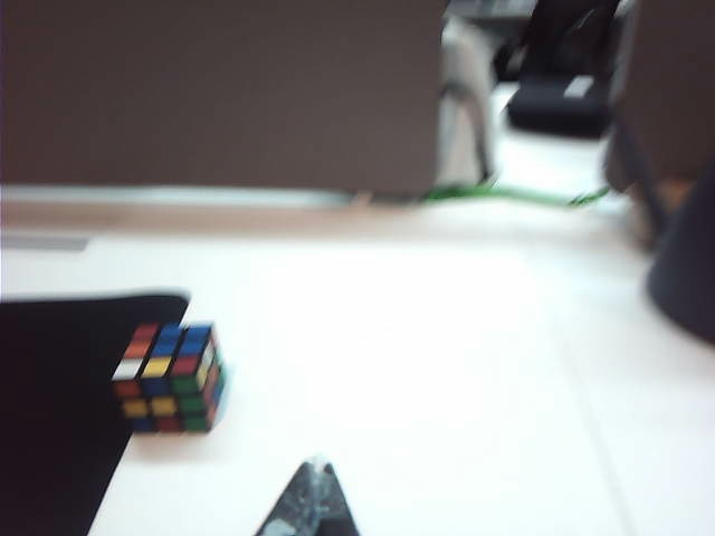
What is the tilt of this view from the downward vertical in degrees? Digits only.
58
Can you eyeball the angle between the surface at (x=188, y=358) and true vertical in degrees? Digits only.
89
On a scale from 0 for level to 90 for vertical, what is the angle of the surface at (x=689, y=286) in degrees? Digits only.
84
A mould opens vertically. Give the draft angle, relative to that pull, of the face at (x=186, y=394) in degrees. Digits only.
0
